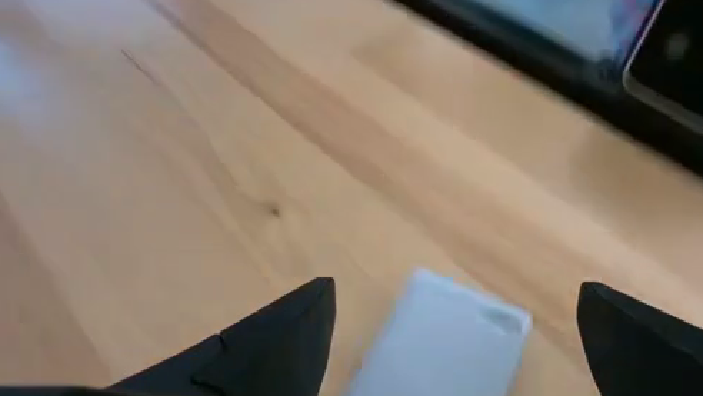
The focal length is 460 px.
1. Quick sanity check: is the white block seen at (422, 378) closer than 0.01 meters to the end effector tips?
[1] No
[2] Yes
[1] No
